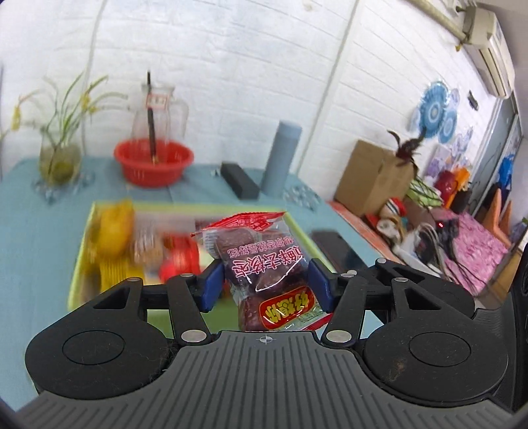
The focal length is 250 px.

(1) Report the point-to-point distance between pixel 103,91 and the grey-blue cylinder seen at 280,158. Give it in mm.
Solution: 478mm
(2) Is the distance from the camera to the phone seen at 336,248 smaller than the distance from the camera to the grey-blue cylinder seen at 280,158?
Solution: yep
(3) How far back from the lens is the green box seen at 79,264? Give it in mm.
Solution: 175mm
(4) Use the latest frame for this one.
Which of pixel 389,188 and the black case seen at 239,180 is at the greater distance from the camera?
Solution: pixel 389,188
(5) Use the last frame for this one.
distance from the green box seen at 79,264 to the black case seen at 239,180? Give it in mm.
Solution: 438mm
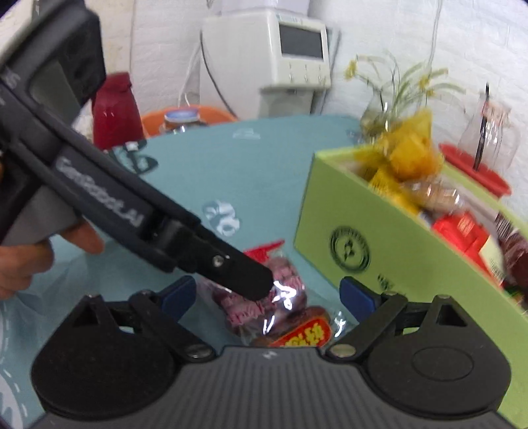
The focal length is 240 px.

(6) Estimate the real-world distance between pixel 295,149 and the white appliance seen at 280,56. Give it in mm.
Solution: 333mm
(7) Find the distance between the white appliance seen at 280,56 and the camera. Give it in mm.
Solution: 530mm
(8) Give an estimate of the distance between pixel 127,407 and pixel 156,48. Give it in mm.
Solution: 1059mm
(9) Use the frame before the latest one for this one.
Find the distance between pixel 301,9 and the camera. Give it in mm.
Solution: 515mm
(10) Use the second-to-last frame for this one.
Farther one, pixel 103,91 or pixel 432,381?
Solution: pixel 103,91
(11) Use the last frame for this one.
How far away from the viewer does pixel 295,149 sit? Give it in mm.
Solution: 391mm
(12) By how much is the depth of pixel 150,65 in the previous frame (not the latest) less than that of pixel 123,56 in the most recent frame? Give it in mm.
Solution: 173mm
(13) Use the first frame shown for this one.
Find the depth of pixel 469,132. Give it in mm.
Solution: 1244mm
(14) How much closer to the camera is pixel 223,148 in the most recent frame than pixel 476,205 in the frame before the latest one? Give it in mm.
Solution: 1758mm
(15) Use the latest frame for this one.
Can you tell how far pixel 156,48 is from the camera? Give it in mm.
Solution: 710mm
